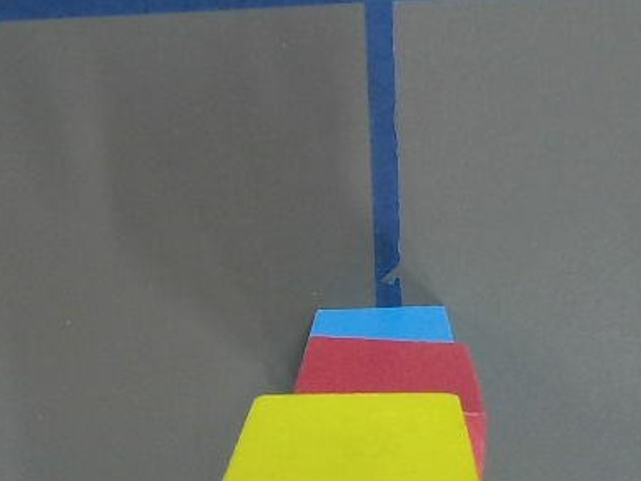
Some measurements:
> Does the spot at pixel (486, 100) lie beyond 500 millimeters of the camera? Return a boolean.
False
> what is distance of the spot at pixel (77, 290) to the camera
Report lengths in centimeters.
Approximately 30 centimeters
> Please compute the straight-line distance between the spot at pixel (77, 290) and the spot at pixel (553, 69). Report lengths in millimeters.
Approximately 192 millimeters
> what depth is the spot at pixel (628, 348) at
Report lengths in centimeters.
Approximately 29 centimeters
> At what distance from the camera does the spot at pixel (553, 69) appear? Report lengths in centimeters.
Approximately 27 centimeters
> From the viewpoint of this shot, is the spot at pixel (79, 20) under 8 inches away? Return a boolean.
False
